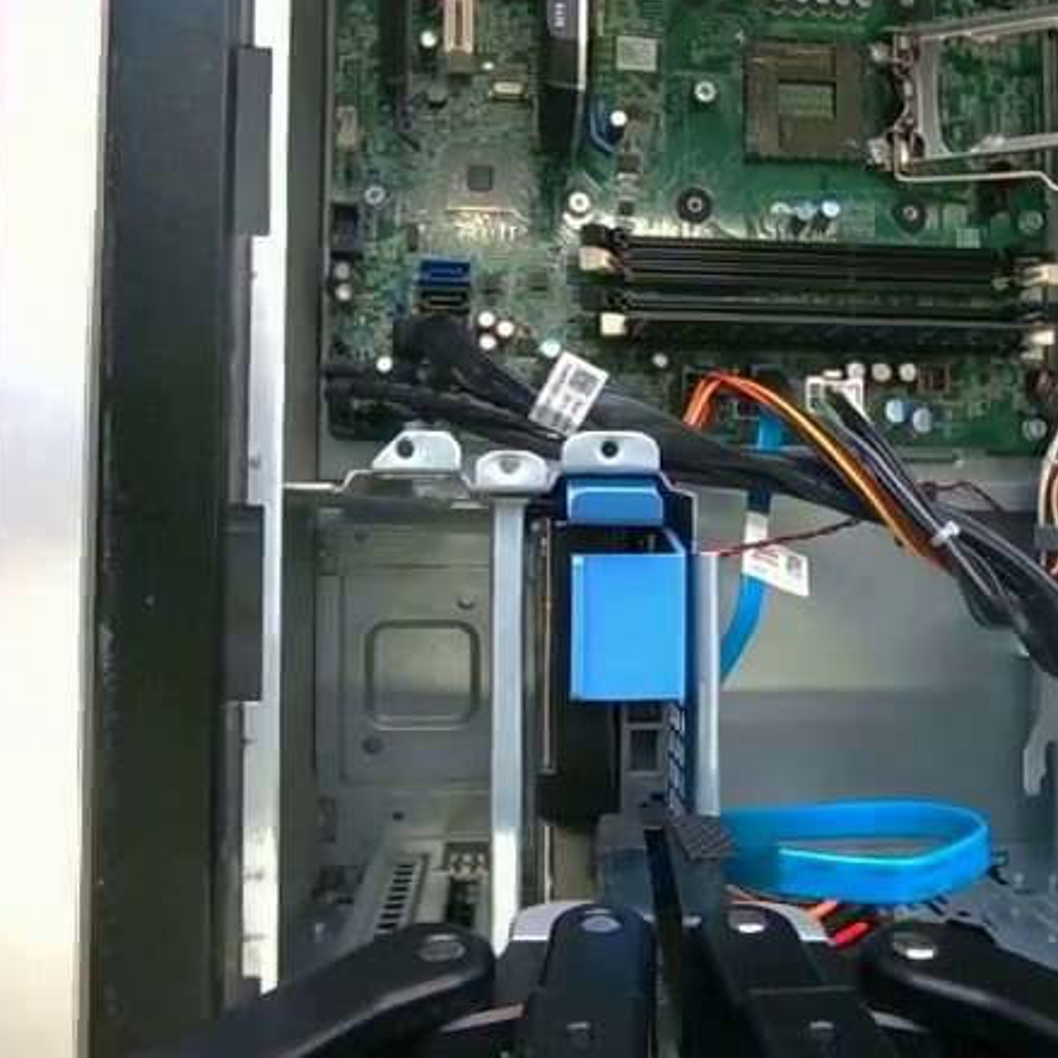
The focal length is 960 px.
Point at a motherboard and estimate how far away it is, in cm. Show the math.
Position in the image: (618, 116)
Endpoints: (331, 177), (1018, 177)
Span in pixels = 1018 - 331 = 687 px
Actual span ≈ 22.6 cm
Depth = focal length × actual span / span in pixels = 960 × 22.6 / 687 = 31.6 cm
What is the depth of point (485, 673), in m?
0.322
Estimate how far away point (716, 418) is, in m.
0.297
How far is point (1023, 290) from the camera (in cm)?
31.9
